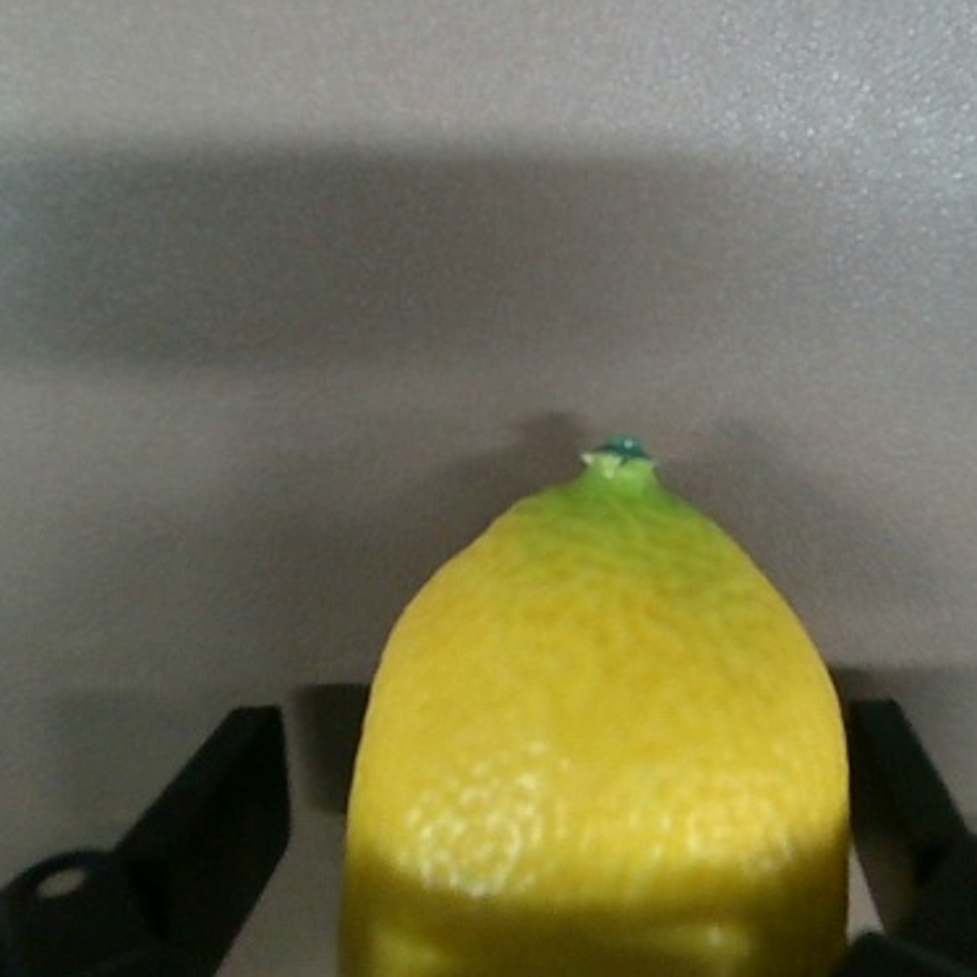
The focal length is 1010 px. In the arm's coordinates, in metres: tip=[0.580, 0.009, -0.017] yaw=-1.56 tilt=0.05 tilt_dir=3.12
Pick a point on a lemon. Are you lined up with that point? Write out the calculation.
Lemon: at (596, 730)
Going straight down, the gripper lands at: (569, 722)
Gap right in the picture ≈ 0.006 m
Gap up in the picture ≈ 0.033 m
Picture right, in the arm's axes = (cos(yaw), sin(yaw)) = (cos(-1.56), sin(-1.56)) = (0.011, -1.000)
Picture up, in the arm's axes = (-sin(yaw), cos(yaw)) = (1.000, 0.011)
Move = gap right × picture right + gap up × picture up = 0.006 × (0.011, -1.000) + 0.033 × (1.000, 0.011) = (0.033, -0.006) m
Goal = tip + move = (0.580, 0.009) + (0.033, -0.006) = (0.613, 0.003) m
Distance to move = √(0.033² + (-0.006)²) = 0.034 m
Lined up (within 0.02 m)? 0.034 ≥ 0.02, so no
